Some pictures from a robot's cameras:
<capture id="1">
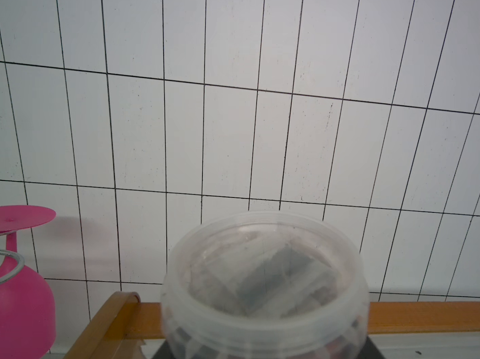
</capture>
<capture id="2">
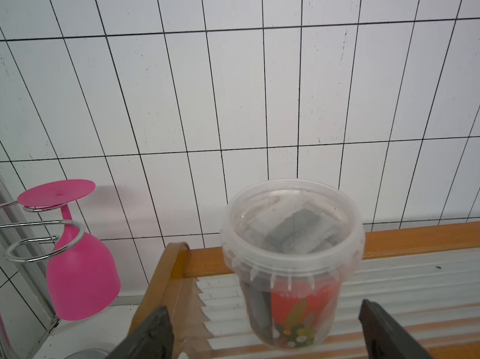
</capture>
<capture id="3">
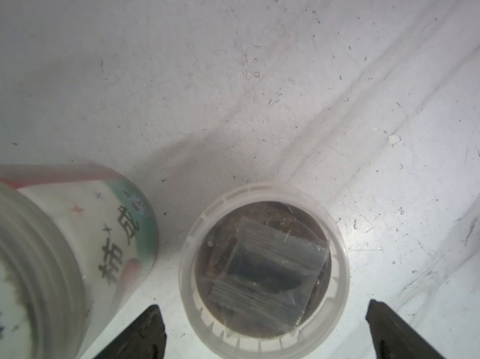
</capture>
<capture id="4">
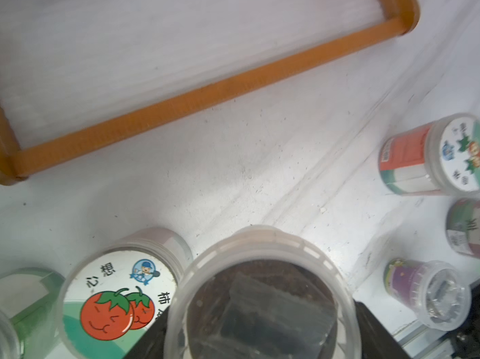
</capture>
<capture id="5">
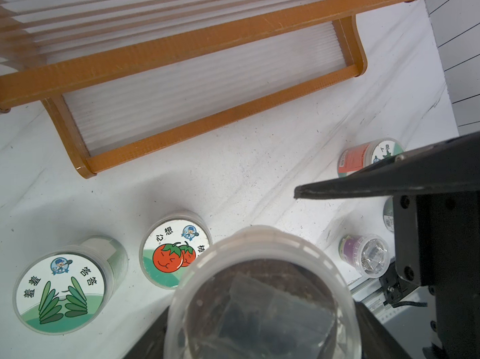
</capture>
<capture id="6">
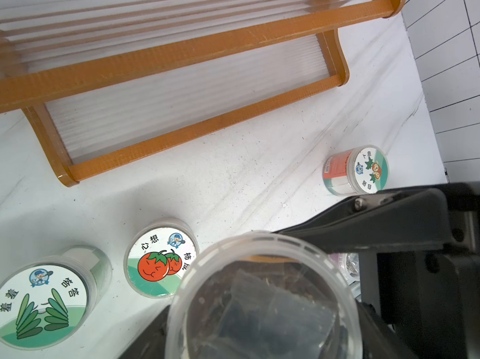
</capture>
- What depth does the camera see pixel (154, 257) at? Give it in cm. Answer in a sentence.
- Judging by eye, pixel (154, 257) is 27.8 centimetres from the camera.
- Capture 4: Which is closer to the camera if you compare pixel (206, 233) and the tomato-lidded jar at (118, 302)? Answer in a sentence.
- Checking pixel (206, 233) against the tomato-lidded jar at (118, 302), the one with less depth is the tomato-lidded jar at (118, 302).
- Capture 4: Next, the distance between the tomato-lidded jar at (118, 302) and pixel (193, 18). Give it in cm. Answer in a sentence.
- A straight line from the tomato-lidded jar at (118, 302) to pixel (193, 18) would be 26.6 centimetres long.
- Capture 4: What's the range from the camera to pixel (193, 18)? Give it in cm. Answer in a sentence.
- The camera is separated from pixel (193, 18) by 26.2 centimetres.
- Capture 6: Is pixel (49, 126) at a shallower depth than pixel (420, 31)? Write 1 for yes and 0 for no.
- 1
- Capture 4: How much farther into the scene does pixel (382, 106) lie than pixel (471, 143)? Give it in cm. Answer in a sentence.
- The front-to-back separation from pixel (471, 143) back to pixel (382, 106) is 8.4 centimetres.
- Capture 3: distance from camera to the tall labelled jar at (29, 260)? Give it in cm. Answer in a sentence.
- From where the picture was taken, the tall labelled jar at (29, 260) is about 6.5 centimetres away.
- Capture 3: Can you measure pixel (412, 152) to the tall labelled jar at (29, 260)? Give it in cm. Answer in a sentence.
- The estimated distance from the tall labelled jar at (29, 260) to pixel (412, 152) is 19.3 centimetres.
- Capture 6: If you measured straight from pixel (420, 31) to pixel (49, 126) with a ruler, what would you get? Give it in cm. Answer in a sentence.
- Pixel (420, 31) and pixel (49, 126) are 77.6 centimetres apart.
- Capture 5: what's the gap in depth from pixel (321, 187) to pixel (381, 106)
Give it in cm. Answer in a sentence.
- Along the depth axis, pixel (381, 106) lies beyond pixel (321, 187) by 34.0 centimetres.
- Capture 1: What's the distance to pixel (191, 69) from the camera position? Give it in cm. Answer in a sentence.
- The camera's distance to pixel (191, 69) comes out to 33.3 centimetres.
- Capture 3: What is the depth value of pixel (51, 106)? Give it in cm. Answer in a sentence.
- In camera coordinates, pixel (51, 106) has a depth of 13.9 centimetres.
